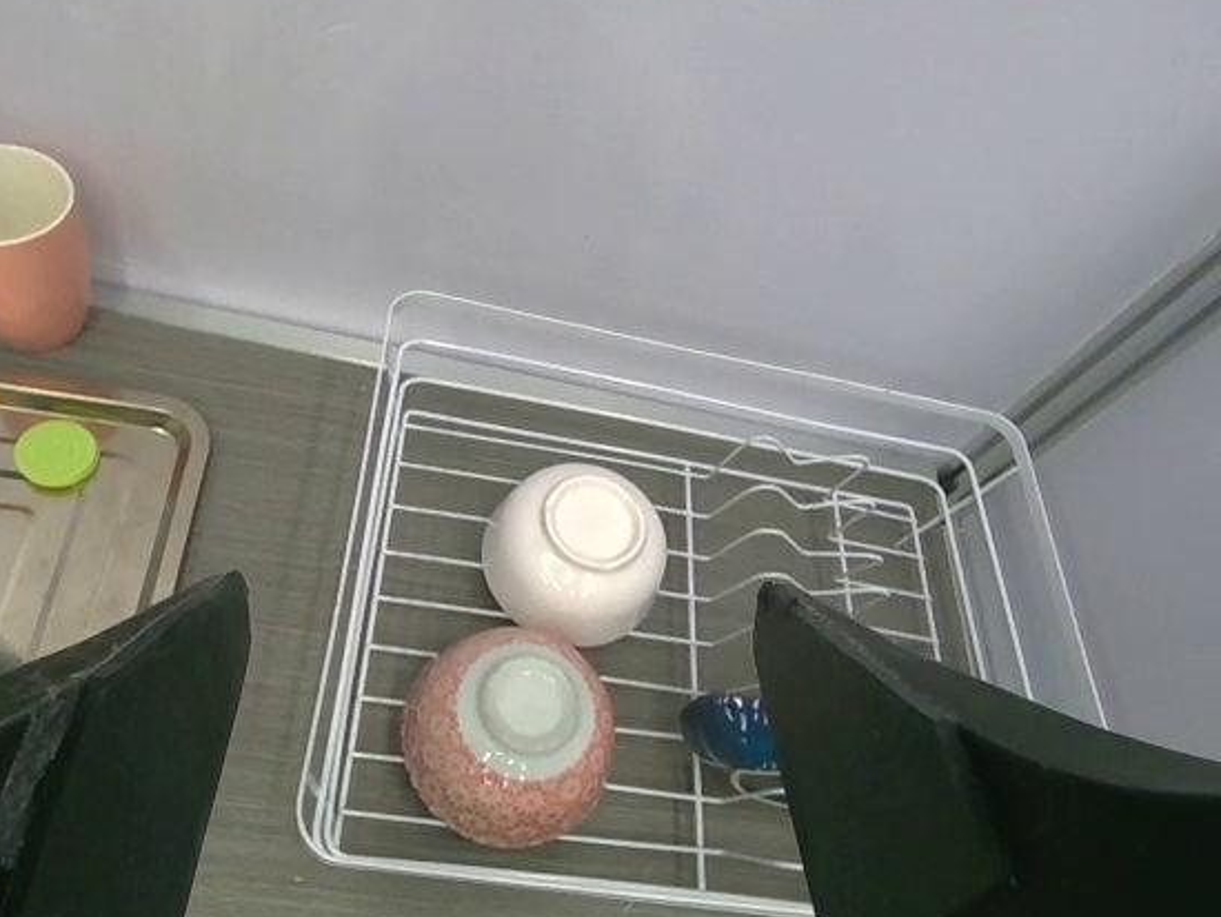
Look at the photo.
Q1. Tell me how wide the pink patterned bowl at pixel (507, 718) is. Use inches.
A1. 4.1 inches

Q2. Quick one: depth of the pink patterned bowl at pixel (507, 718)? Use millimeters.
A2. 417 millimeters

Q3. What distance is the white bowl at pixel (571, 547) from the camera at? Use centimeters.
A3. 47.3 centimeters

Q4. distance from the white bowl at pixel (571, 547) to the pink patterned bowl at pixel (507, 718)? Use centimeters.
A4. 10.3 centimeters

